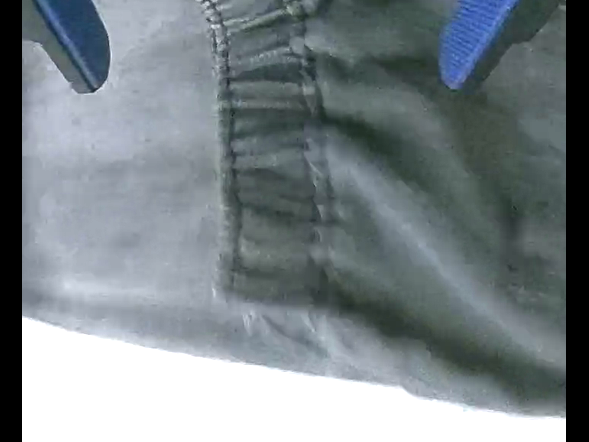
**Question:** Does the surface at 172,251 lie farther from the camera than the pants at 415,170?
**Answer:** yes

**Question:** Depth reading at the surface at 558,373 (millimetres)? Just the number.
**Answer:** 181

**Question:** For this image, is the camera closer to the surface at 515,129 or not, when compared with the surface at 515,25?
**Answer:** no

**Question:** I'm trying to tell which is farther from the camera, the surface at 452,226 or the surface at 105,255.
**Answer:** surface at 105,255

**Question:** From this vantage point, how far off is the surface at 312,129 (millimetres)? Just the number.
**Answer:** 199

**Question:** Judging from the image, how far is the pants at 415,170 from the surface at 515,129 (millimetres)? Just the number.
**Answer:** 47

